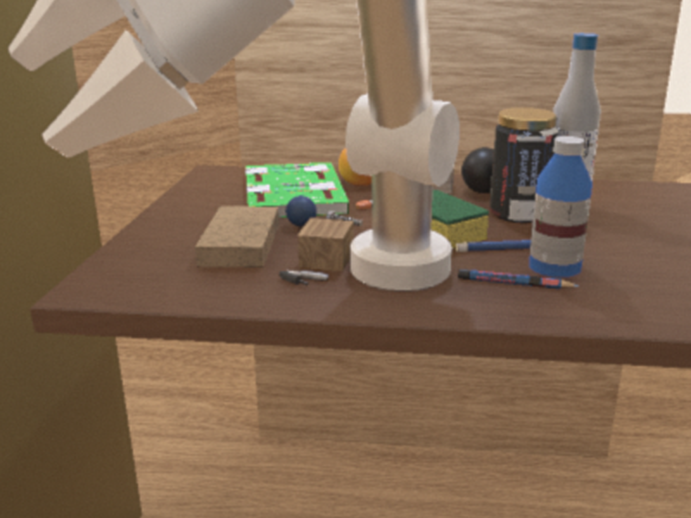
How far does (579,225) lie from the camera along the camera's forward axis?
0.777m

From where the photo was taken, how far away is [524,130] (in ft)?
2.971

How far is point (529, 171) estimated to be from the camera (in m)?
0.920

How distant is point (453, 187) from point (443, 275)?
0.346 metres

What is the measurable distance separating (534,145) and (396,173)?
0.255m

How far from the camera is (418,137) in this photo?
2.312 feet

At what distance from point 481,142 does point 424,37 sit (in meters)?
0.776

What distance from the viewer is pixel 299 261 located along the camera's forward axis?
82.4cm

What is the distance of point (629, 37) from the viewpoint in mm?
1316

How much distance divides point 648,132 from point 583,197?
71.5 centimetres

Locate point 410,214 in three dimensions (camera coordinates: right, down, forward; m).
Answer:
(0.067, -0.045, 0.756)

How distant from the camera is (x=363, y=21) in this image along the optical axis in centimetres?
67.1

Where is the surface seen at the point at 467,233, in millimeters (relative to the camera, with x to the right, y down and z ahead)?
(145, -30, 876)

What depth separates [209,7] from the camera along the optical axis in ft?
1.030

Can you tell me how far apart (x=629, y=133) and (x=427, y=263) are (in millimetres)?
811

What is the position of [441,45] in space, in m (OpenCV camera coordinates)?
(0.178, -0.396, 1.369)

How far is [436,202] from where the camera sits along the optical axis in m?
0.912
